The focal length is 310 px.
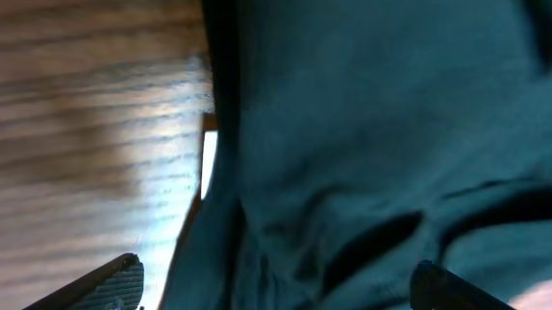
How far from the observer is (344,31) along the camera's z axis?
4.01 inches

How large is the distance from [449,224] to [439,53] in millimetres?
92

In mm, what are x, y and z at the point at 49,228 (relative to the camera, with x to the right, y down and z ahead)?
(-78, 25, 106)

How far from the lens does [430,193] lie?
147 mm

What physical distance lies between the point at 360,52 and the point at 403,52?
0.018 metres

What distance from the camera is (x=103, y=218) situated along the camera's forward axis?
0.110m

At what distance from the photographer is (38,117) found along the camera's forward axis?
0.301 feet

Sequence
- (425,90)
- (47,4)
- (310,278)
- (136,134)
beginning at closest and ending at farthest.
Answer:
(47,4) < (136,134) < (425,90) < (310,278)

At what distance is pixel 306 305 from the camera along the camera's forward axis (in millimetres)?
154

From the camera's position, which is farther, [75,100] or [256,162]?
[256,162]

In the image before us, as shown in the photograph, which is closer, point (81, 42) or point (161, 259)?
point (81, 42)

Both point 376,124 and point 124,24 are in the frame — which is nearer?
point 124,24

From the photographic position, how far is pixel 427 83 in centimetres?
12.2

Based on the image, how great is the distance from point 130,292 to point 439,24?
0.440 feet

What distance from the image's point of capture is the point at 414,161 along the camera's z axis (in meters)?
0.131

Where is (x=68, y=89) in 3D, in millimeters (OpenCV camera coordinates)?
(-60, -19, 91)

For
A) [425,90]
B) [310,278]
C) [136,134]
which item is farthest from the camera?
[310,278]

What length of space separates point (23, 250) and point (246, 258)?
8.0 centimetres

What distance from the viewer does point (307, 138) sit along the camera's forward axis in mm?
116

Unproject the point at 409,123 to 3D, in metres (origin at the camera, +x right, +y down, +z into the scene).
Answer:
(0.054, -0.013, 0.126)

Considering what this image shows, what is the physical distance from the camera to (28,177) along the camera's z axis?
9.7 centimetres

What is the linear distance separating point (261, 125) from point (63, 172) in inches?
2.58

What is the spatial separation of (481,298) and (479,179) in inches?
4.13
